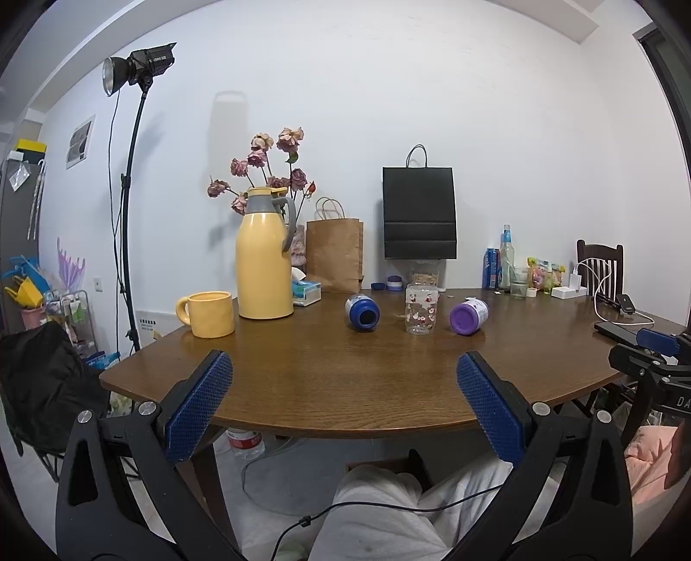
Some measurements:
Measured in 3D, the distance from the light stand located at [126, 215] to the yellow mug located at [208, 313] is 643mm.
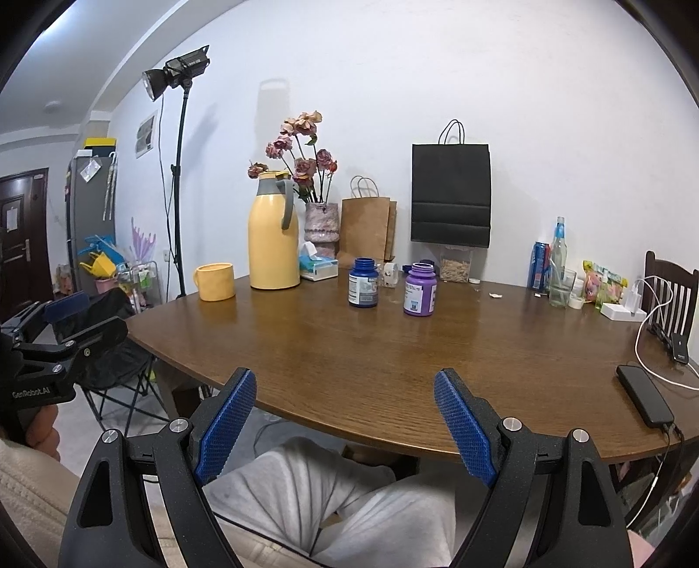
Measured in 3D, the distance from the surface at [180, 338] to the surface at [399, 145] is 901mm.
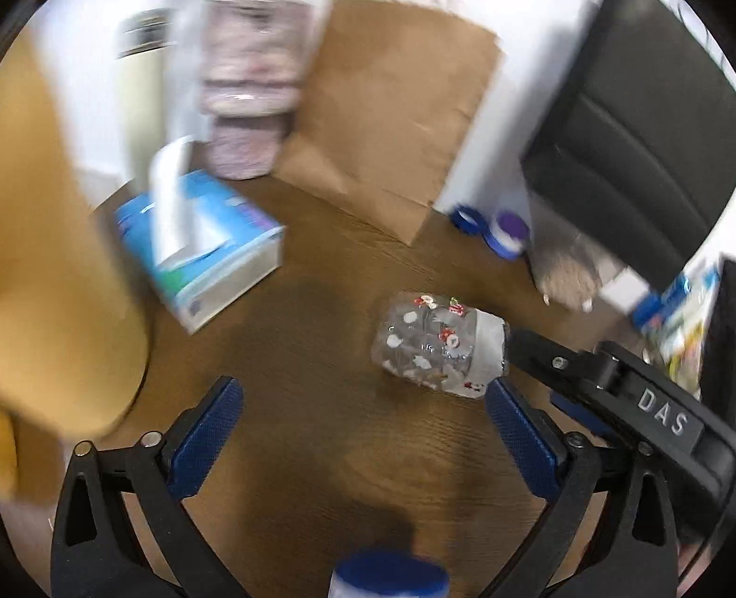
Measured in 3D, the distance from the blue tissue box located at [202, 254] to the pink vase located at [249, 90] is 212mm.
